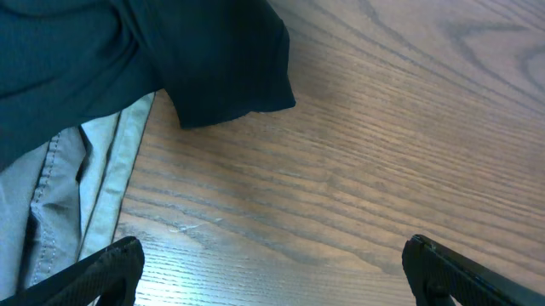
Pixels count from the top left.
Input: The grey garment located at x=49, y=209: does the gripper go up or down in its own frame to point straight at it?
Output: down
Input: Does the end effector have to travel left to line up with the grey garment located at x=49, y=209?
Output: yes
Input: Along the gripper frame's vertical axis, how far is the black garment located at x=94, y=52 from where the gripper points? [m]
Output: up: 0.054 metres
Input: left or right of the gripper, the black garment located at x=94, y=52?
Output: left
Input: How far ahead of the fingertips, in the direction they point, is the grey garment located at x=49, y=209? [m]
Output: 0.063 metres
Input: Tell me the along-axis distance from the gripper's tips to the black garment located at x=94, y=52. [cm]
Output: 10.9 centimetres
